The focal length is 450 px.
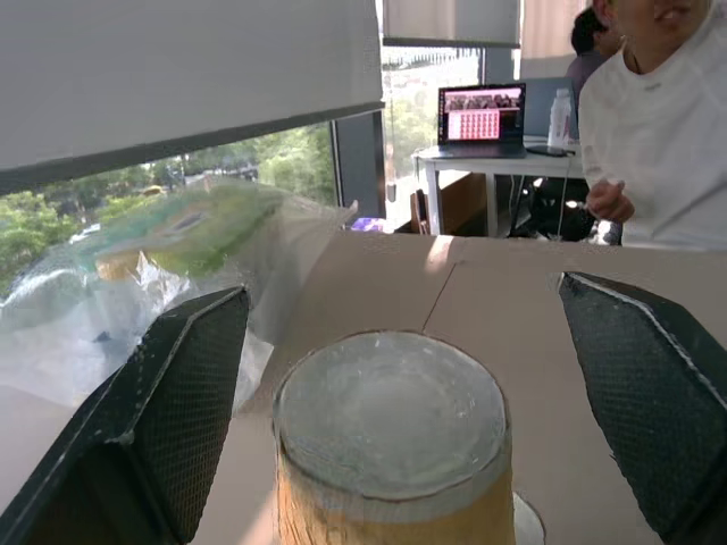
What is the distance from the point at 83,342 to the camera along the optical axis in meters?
0.330

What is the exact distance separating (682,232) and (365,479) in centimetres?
104.0

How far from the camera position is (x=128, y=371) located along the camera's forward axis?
64 mm

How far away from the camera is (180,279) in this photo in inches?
12.16

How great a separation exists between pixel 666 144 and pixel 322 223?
0.766 meters

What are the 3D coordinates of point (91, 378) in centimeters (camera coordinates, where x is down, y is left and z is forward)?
(7.9, 20.5, 33.2)

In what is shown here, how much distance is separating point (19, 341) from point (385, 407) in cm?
34.8

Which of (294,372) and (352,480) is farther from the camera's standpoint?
(294,372)

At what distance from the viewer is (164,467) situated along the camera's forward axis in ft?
0.206

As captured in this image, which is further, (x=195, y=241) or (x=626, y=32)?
(x=626, y=32)

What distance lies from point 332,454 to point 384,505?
0.015 m

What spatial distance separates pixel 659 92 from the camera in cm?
87.8

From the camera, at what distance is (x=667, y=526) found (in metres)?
0.066

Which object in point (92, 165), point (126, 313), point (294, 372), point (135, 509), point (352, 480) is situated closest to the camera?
point (135, 509)

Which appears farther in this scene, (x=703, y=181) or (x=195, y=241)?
(x=703, y=181)

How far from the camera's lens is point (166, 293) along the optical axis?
31.1 cm

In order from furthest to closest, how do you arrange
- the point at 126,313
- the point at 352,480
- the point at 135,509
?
the point at 126,313 > the point at 352,480 > the point at 135,509

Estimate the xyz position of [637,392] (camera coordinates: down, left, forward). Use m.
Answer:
(0.020, -0.045, 0.073)

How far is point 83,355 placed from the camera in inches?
13.10

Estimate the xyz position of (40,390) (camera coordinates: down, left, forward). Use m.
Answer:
(0.088, 0.245, 0.333)

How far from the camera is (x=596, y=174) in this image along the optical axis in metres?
0.952

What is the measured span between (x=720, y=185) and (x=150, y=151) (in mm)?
1095

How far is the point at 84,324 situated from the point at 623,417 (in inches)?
13.74
